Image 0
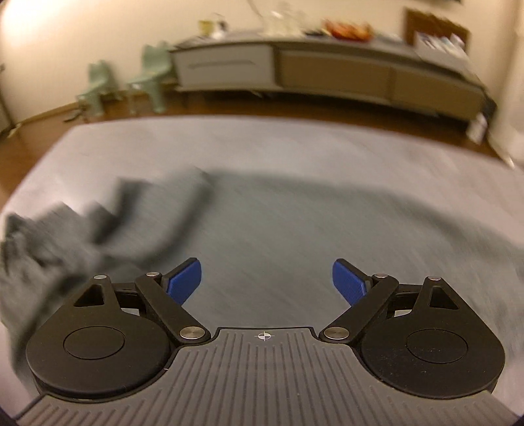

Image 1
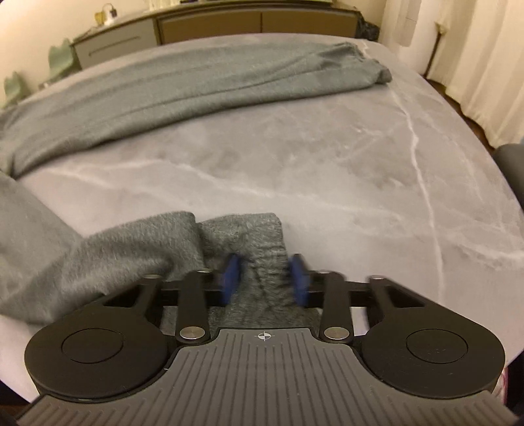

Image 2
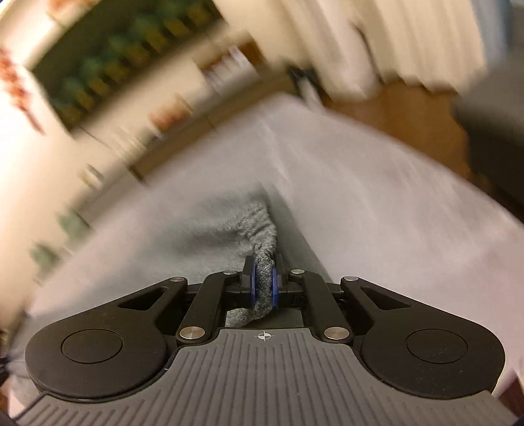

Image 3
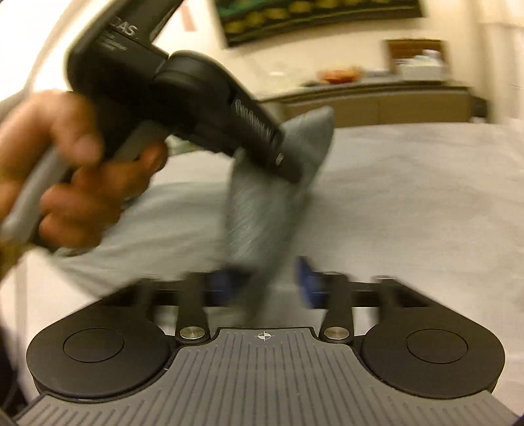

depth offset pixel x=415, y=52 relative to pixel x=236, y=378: 41.9 inches
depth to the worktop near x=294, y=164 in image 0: 16.8 inches
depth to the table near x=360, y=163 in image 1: 8.2 inches
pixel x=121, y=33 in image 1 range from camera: 38.3 inches
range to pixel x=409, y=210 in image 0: 13.6 inches
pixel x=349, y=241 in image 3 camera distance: 8.5 inches
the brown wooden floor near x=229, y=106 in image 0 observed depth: 59.5 inches
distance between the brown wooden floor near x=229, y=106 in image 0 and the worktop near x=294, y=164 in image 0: 50.3 inches
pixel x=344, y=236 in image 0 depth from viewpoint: 12.1 inches
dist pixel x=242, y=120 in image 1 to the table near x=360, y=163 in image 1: 4.9 inches
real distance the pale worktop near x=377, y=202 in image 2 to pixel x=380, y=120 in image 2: 47.0 inches
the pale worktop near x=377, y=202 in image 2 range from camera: 9.0 inches
